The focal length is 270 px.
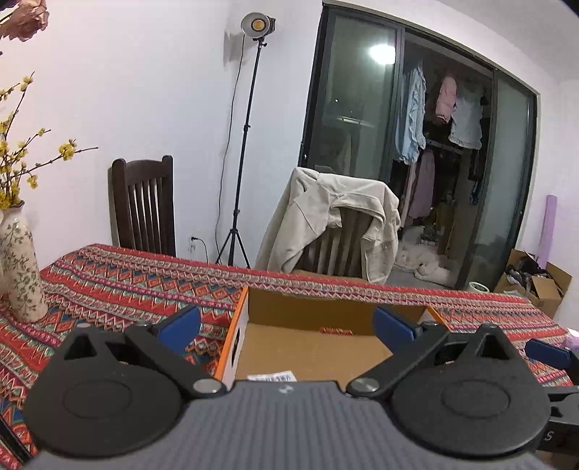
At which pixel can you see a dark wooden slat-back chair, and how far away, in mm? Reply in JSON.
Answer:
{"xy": [144, 206], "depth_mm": 872}

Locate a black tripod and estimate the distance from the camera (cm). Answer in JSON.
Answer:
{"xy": [246, 127], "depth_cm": 160.6}

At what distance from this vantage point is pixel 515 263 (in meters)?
1.990

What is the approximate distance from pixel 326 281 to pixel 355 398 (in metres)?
0.585

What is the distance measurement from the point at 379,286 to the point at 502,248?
2.489 meters

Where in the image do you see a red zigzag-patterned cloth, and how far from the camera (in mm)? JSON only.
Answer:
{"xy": [119, 285], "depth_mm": 466}

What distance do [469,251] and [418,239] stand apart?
1.422 meters

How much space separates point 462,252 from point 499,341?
118.56 inches

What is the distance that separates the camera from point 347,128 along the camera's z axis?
1889mm

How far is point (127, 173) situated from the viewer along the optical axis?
708mm

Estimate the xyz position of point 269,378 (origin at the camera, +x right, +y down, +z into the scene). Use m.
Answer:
(-0.024, 0.184, 0.327)

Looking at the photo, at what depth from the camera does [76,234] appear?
54.8cm

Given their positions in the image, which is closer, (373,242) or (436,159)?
(373,242)

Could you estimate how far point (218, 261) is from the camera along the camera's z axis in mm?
1889

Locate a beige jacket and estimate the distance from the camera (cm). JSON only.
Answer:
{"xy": [333, 220], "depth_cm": 115.2}

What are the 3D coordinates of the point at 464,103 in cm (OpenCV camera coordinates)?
(196.5, -151.5, 223.7)

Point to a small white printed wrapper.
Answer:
(271,376)

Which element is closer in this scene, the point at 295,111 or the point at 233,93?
the point at 233,93

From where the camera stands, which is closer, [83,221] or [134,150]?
[83,221]

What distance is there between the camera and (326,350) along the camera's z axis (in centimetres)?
40.2

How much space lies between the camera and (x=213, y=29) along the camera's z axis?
1.131m

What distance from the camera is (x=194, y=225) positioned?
1.467 m
